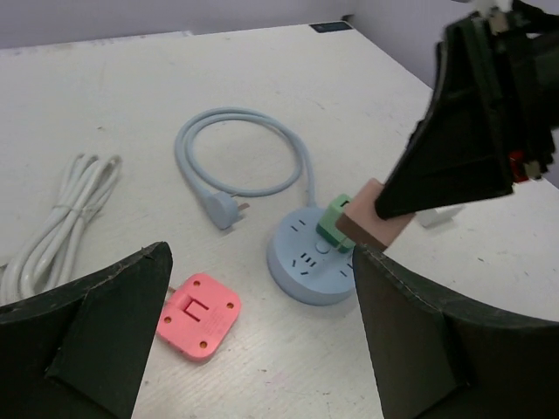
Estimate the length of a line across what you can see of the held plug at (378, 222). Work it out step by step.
Actual size ≈ 4.0 cm
Edge pixels: (353, 200), (396, 238)
Size in the image = √((396 - 353)² + (238 - 200)²) = 57 px
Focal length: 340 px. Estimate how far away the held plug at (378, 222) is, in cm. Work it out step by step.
Distance = focal length · actual size / size in the image = 340 · 4.0 / 57 = 23.9 cm
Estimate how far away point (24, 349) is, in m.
0.06
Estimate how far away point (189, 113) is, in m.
0.46
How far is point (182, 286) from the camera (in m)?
0.30
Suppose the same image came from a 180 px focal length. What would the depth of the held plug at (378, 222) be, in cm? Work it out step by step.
Distance = focal length · actual size / size in the image = 180 · 4.0 / 57 = 12.6 cm
